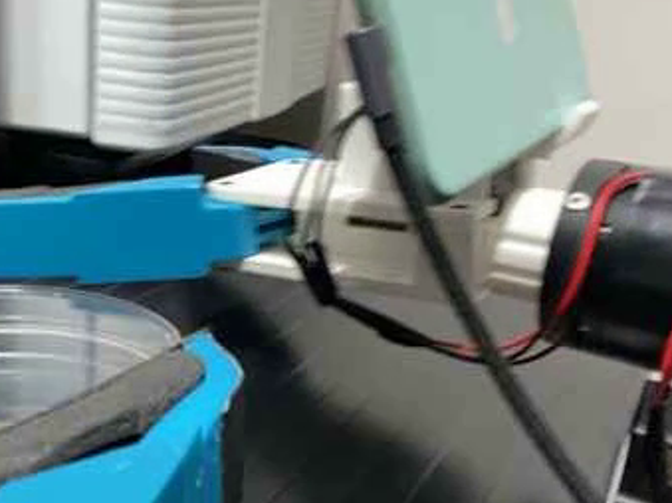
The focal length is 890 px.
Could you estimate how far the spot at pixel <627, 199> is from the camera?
23.6 cm

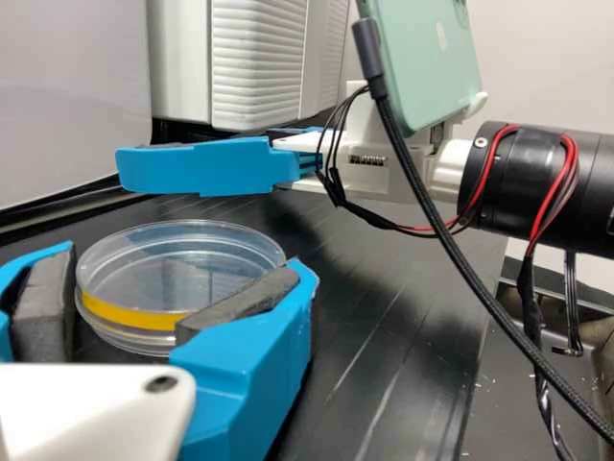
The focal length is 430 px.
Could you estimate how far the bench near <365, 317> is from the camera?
20.1 cm

